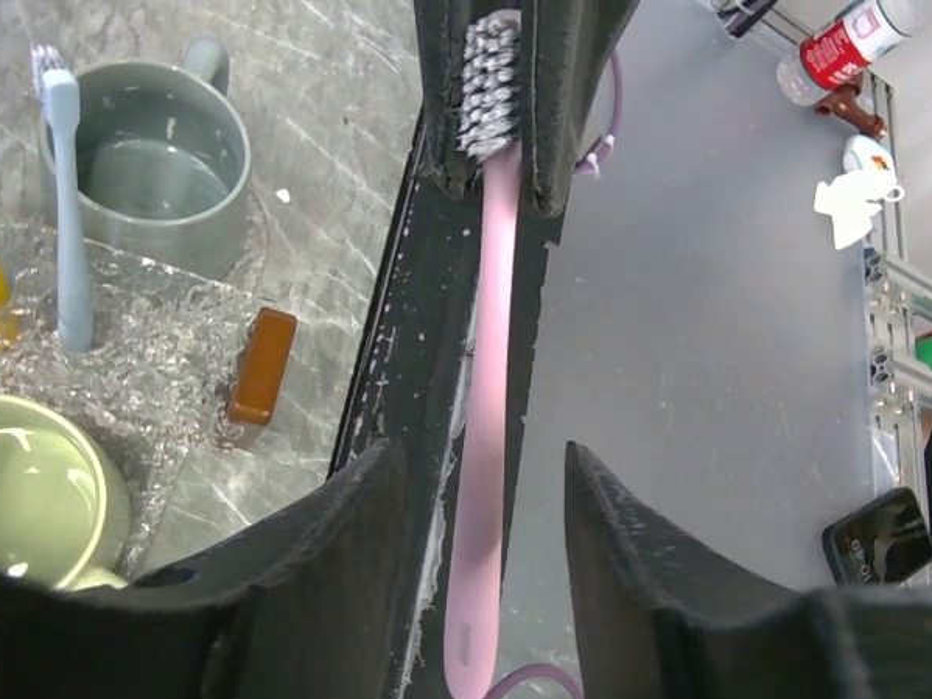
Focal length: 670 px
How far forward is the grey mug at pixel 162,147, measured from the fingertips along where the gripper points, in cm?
27.7
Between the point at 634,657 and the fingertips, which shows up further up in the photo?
the fingertips
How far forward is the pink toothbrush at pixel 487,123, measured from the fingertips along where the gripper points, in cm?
1.7
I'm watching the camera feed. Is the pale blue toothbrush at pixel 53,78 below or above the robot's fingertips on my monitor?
above
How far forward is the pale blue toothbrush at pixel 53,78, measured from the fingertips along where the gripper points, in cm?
12.4
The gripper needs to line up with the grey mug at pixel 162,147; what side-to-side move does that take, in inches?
left: 8.1
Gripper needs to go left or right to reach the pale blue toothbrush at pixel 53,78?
left
